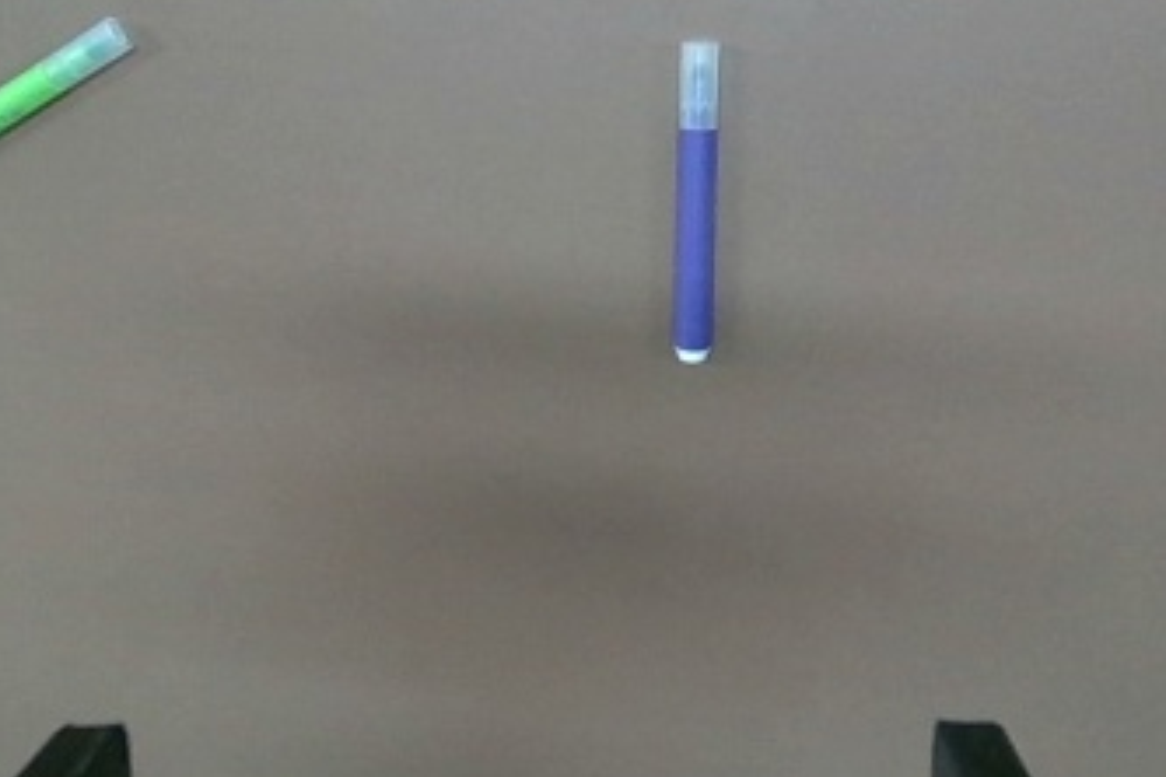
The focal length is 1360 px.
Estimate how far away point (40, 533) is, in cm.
61.2
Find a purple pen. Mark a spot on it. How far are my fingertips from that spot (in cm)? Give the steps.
Where the fingertips would meet: pixel (535, 755), depth ~ 16.4 cm
Purple pen: pixel (698, 54), depth ~ 55.3 cm
Ahead = object depth - fingertip depth = 55.3 - 16.4 = 38.9 cm
Right of the fingertips ~ 4.2 cm
Down from the fingertips ~ -13.9 cm
Distance = sqrt(ahead**2 + right**2 + down**2) = sqrt(38.9**2 + 4.2**2 + (-13.9)**2) = 41.5 cm
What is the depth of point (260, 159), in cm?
57.7
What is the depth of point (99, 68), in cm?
57.4
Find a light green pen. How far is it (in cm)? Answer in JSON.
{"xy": [85, 54], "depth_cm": 57.2}
